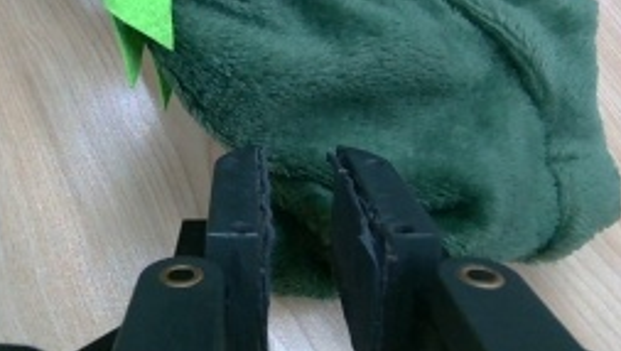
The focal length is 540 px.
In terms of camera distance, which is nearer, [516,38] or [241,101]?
[241,101]

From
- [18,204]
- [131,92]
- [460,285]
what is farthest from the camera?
[131,92]

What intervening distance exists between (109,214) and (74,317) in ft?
0.097

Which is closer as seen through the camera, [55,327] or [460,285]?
[460,285]

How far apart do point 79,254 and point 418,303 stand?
0.102 meters

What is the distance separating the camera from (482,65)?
142 millimetres

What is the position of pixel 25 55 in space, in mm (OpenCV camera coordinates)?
(-91, -39, 160)

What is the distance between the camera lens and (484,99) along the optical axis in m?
0.141

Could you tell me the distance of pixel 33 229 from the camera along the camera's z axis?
0.462ft

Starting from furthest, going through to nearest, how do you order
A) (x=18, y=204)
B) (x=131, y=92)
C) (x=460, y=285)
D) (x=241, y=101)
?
(x=131, y=92)
(x=18, y=204)
(x=241, y=101)
(x=460, y=285)

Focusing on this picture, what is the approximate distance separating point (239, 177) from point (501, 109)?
0.084 meters

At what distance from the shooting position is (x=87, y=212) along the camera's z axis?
0.483 ft

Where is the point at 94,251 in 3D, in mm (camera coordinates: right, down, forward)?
(-60, 21, 143)

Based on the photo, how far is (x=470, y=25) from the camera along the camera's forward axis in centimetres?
14.4

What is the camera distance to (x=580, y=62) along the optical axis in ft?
0.491

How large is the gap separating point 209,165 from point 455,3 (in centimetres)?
8.3

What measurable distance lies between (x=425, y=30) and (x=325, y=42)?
40 mm

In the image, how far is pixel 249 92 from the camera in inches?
3.88

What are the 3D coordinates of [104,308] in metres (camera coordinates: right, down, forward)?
(-0.055, 0.035, 0.139)

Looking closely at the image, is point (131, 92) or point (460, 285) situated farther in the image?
point (131, 92)

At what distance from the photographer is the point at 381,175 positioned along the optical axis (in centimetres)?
9.0

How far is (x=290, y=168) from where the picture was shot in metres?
0.105

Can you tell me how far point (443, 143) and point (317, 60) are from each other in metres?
0.039
